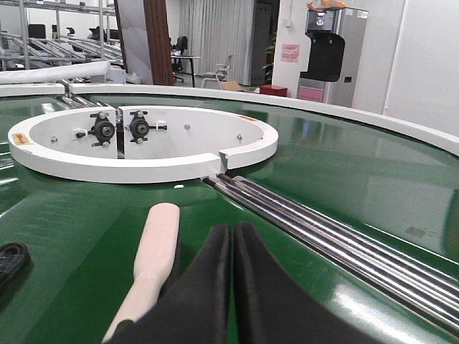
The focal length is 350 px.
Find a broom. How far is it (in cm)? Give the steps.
Location: (157, 247)
Edges: (133, 271), (165, 282)
Apparent span = sqrt((165 - 133)^2 + (282 - 271)^2) = 34 px
Actual span: about 3.1 cm
Depth = focal length * actual span / apparent span = 350 * 3.1 / 34 = 31.9 cm
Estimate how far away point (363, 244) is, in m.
0.493
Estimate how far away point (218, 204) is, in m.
0.580
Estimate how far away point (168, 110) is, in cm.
115.3
